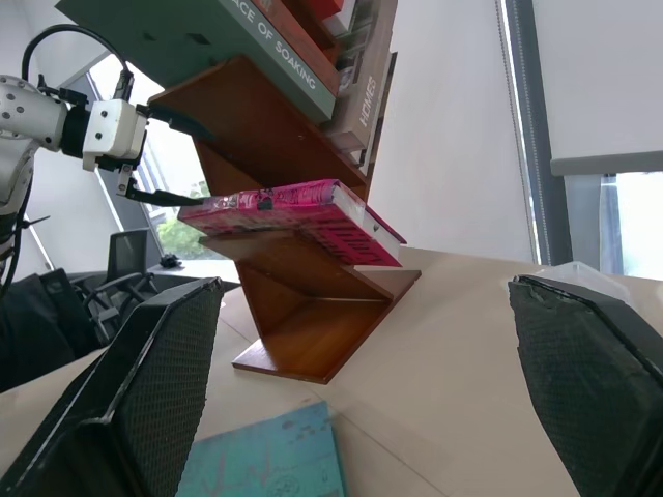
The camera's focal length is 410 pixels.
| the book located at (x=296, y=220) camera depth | 41.1 centimeters. |
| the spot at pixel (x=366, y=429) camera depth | 38.4 centimeters. |
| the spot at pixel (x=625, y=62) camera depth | 62.8 centimeters. |
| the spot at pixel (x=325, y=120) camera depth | 46.4 centimeters. |
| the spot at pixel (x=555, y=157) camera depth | 75.3 centimeters. |
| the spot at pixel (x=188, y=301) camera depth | 8.1 centimeters. |
